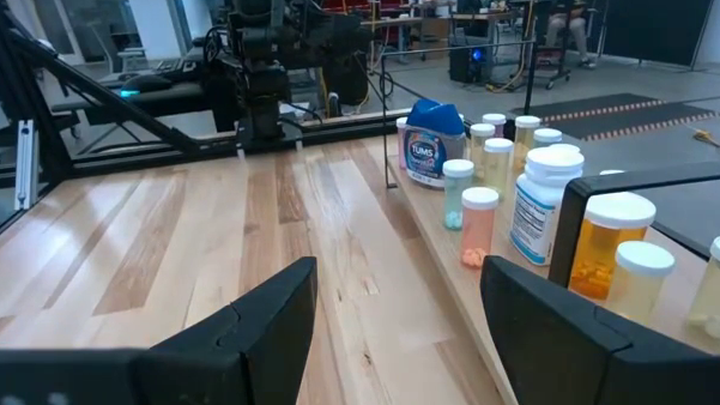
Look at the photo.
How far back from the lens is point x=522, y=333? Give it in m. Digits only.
0.081
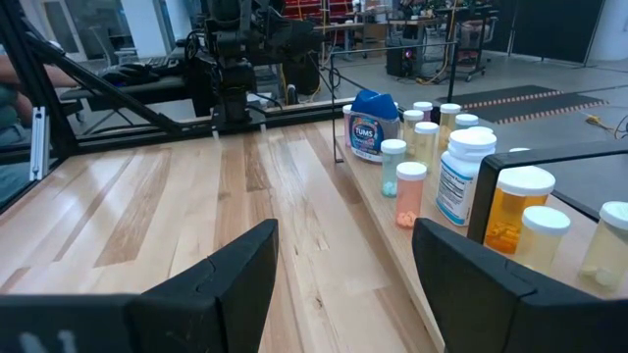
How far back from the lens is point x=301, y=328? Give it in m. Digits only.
0.273
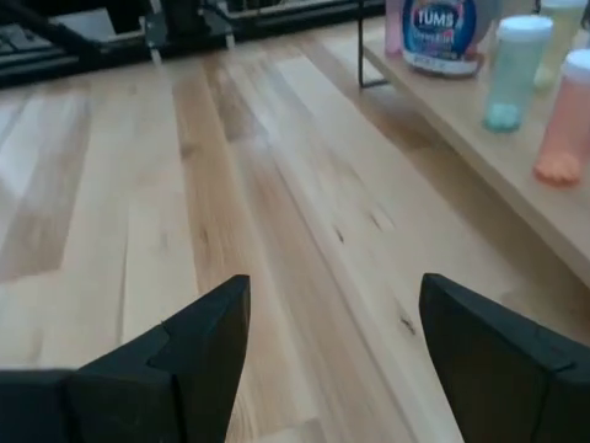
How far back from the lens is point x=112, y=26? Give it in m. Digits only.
0.846
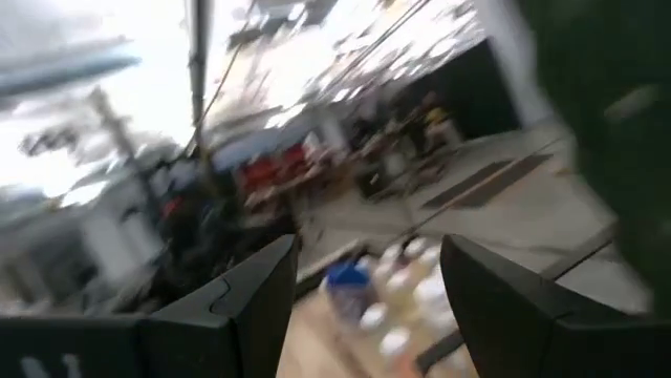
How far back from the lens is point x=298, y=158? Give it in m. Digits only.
4.359
